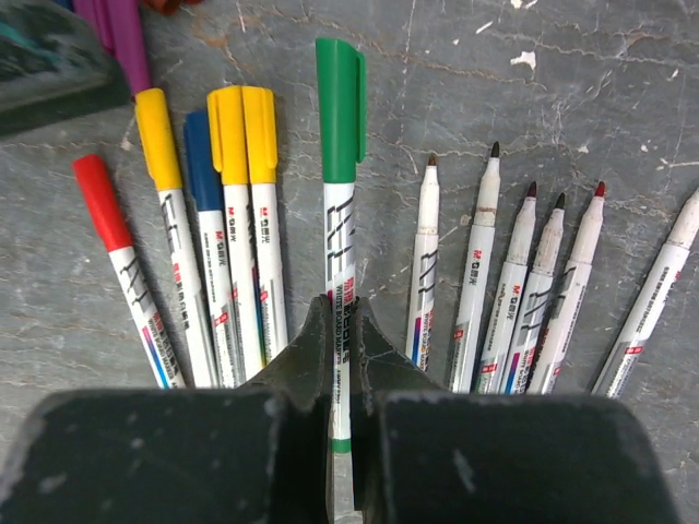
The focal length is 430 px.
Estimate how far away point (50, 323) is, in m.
0.20
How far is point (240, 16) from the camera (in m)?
0.18
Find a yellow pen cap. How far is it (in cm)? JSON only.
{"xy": [224, 103], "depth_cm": 17.4}
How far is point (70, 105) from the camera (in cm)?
13.1
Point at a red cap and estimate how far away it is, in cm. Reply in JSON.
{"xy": [91, 171], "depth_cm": 17.9}
